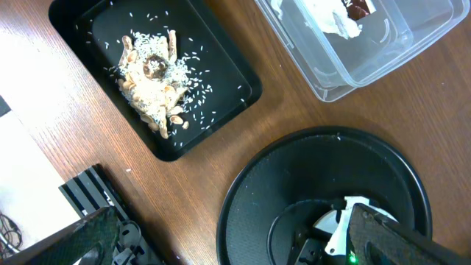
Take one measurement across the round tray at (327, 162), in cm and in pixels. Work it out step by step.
True size ~ 32.9 cm
Opposite edges: (222, 206), (416, 176)
Size in the image = sqrt((416 - 222)**2 + (206 - 176)**2) = 196 px
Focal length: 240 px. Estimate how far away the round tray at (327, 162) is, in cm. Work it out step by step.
Distance from the camera = focal length * true size / size in the image = 240 * 32.9 / 196 = 40.3 cm
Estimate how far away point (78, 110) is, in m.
0.368
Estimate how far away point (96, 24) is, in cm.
36.0
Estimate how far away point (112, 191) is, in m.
0.367
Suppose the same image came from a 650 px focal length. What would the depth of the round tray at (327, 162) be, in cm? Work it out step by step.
Distance from the camera = focal length * true size / size in the image = 650 * 32.9 / 196 = 109.1 cm
